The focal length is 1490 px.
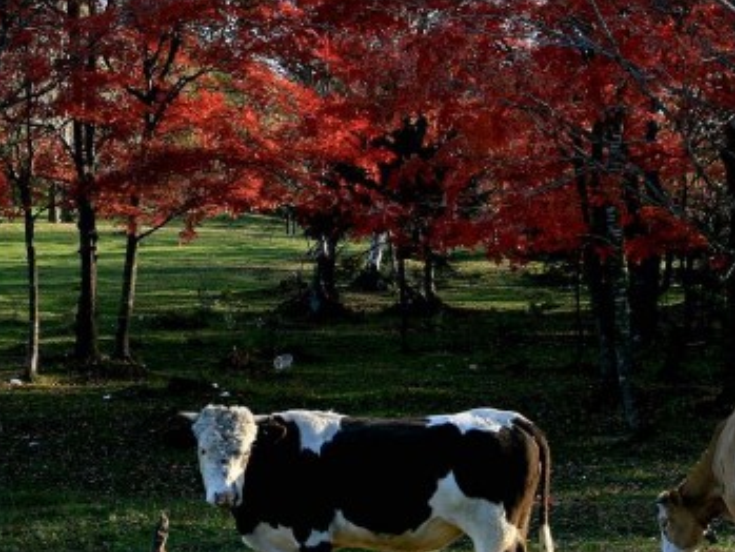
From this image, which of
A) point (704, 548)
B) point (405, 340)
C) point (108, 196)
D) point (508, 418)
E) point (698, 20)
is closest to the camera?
point (508, 418)

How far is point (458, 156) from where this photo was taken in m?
26.1

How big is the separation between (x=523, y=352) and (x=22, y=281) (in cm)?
2072

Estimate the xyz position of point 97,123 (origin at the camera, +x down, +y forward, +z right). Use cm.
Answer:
(-306, 2968, -540)

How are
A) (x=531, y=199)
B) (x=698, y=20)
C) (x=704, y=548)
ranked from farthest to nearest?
(x=531, y=199)
(x=698, y=20)
(x=704, y=548)

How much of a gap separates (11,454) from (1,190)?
8565 millimetres

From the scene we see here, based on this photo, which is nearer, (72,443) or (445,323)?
(72,443)

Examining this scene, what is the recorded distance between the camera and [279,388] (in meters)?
30.5

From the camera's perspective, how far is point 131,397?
29544mm

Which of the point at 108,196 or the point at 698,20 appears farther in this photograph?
the point at 108,196

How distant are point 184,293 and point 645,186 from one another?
26.8 metres

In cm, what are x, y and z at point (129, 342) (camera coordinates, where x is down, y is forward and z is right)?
(166, 3741, -598)

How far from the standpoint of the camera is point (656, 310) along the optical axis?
38526 mm

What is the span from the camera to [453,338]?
38.4 metres

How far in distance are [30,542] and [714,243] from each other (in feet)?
31.4

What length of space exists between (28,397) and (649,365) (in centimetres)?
1453

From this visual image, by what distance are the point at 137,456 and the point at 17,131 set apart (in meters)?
9.41

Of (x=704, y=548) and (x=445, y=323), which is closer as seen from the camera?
(x=704, y=548)

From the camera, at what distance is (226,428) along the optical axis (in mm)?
12501

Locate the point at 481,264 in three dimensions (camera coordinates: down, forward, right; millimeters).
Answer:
(-471, 59670, 4517)

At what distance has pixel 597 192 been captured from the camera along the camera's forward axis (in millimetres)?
23773

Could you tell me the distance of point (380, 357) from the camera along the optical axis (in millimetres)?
35506

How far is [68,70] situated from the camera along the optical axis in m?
26.8
